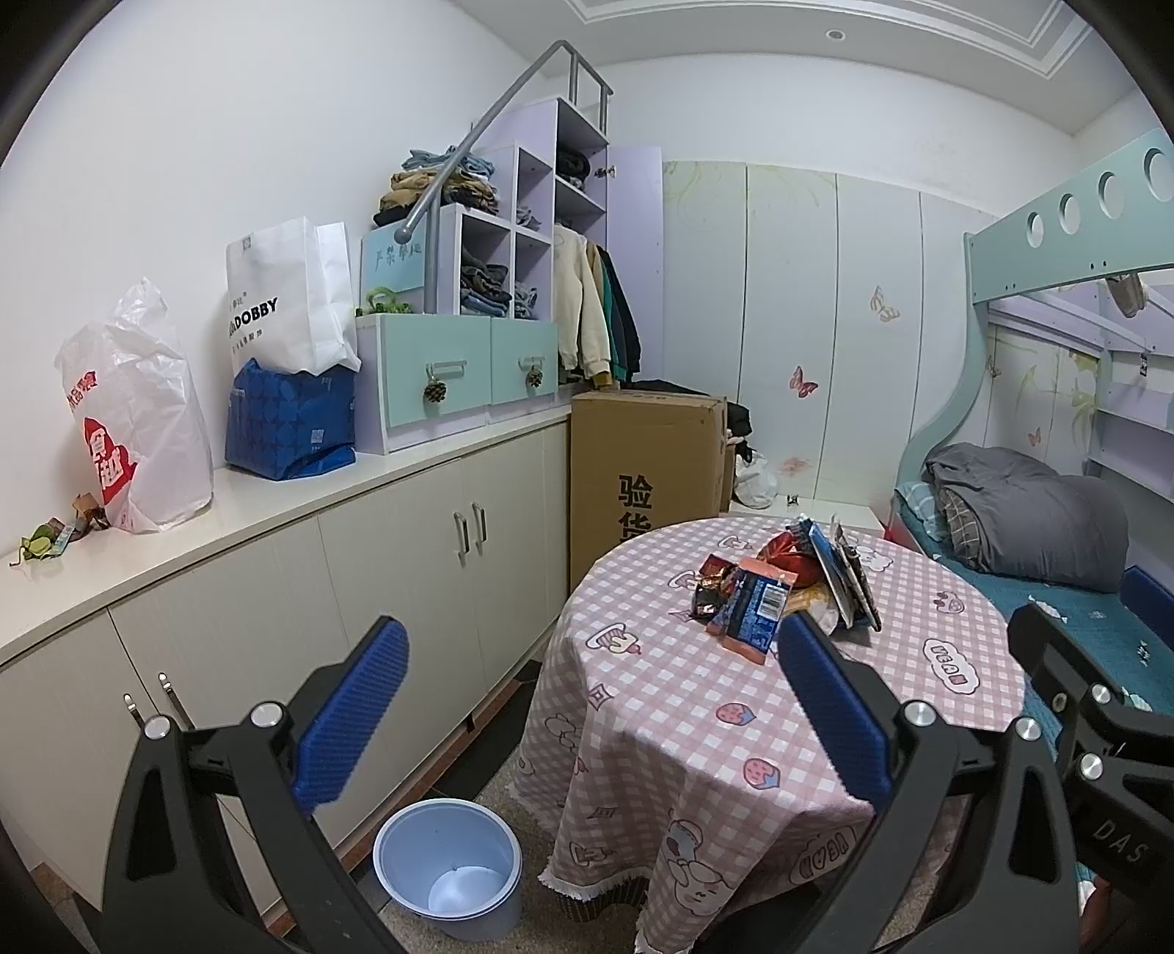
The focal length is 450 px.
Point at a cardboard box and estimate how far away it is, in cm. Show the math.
Location: (646, 455)
Opposite edges: (570, 489), (722, 489)
Span in pixels = 722 − 570 = 152 px
Real span ≈ 47.2 cm
Distance from the camera = focal length × real span ÷ span in pixels = 450 × 47.2 ÷ 152 = 139.7 cm
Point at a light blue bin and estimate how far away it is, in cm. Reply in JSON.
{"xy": [446, 856], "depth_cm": 65.1}
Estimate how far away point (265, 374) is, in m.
0.658
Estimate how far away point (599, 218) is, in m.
1.724
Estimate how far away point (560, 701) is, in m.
0.481
